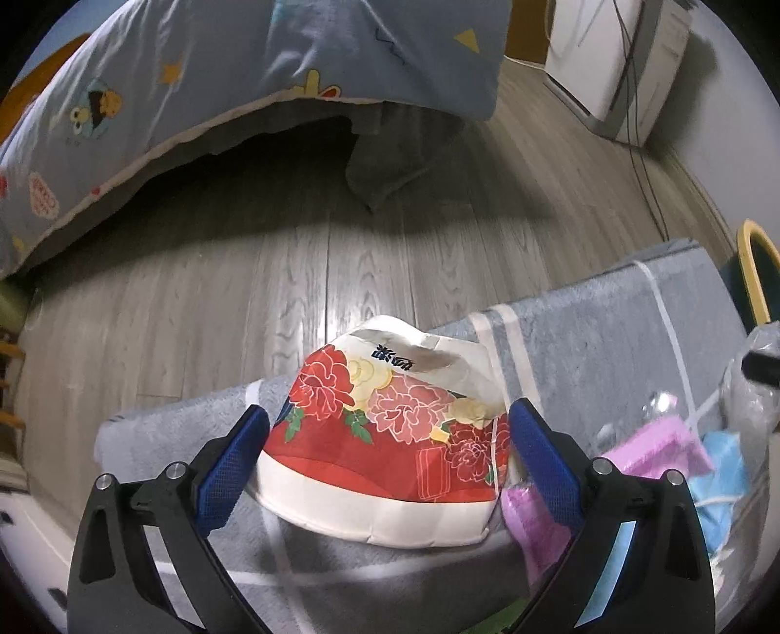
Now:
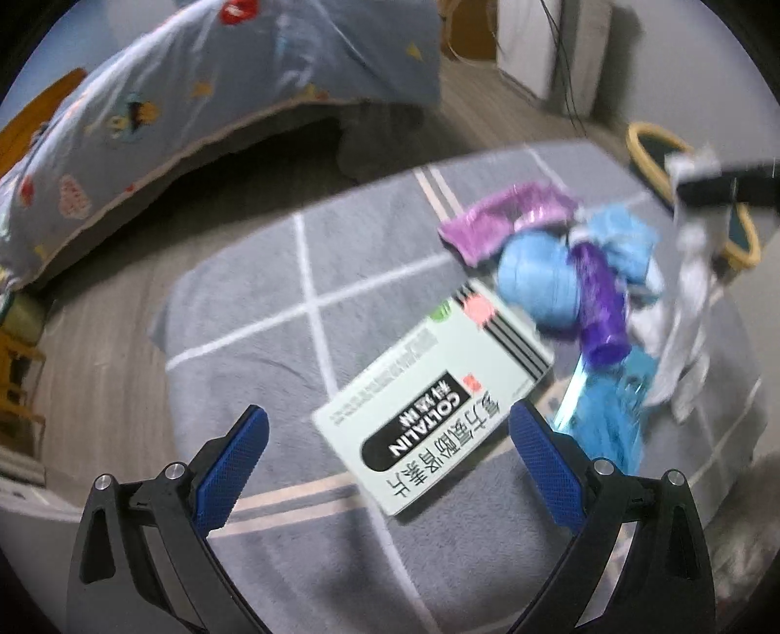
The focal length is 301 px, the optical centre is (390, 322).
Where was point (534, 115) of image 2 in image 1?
[587, 139]
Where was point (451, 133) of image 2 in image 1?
[491, 147]
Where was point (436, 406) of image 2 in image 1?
out of view
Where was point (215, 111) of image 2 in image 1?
[187, 103]
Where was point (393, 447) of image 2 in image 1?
out of view
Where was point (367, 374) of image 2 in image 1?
out of view
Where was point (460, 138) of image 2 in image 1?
[504, 158]
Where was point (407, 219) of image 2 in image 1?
hidden
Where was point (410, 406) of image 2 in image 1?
out of view
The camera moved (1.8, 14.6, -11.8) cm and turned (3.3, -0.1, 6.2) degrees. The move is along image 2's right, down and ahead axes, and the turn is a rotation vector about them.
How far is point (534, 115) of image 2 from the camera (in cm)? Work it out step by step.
Match in image 1: (587, 139)
Lens distortion: too large to triangulate
Depth ≈ 72.4 cm
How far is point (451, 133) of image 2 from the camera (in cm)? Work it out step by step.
Match in image 1: (491, 147)
Lens distortion: too large to triangulate
Depth ≈ 67.8 cm
